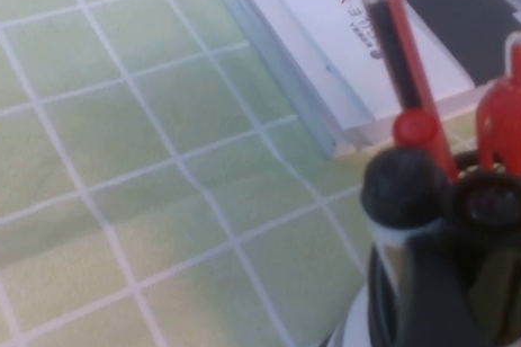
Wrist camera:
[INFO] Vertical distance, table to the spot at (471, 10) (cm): 2.8
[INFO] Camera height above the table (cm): 22.5
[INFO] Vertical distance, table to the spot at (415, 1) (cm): 2.7
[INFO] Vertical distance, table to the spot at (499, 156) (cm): 10.6
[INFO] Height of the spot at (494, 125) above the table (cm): 11.2
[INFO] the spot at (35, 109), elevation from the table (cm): 0.0
